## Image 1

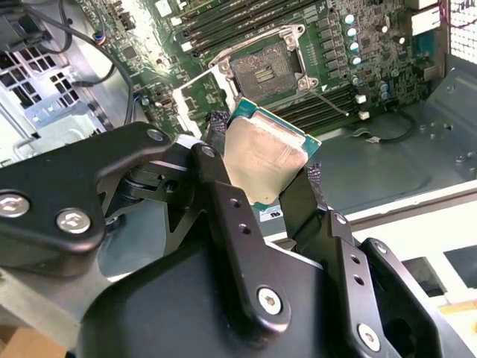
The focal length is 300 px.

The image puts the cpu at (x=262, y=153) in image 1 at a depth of 143 mm.
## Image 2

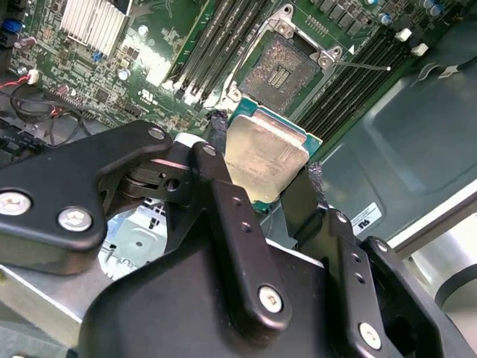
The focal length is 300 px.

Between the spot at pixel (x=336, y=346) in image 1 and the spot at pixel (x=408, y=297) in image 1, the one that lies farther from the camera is the spot at pixel (x=408, y=297) in image 1.
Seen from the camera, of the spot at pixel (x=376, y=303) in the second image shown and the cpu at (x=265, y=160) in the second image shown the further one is the cpu at (x=265, y=160) in the second image shown.
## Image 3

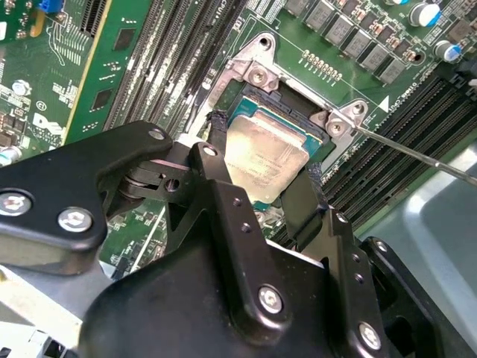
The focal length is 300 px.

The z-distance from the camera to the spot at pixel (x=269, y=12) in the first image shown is 279 mm.
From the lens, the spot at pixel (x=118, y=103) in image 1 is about 350 mm away.
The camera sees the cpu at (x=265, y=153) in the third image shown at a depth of 145 mm.
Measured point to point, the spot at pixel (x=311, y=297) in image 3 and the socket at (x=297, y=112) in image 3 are 96 mm apart.
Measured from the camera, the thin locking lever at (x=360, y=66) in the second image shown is 260 mm away.
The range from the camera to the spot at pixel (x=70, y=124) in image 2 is 310 mm.
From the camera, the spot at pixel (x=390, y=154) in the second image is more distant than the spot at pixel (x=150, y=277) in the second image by 172 mm.
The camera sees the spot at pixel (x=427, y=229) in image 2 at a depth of 171 mm.
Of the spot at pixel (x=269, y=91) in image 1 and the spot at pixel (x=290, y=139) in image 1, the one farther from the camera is the spot at pixel (x=269, y=91) in image 1.
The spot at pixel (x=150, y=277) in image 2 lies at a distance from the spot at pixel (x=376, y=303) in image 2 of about 59 mm.
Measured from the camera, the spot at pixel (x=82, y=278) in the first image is 63 mm away.
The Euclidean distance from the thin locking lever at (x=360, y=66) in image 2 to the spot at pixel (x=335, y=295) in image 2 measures 238 mm.
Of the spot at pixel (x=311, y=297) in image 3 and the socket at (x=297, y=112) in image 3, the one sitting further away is the socket at (x=297, y=112) in image 3.
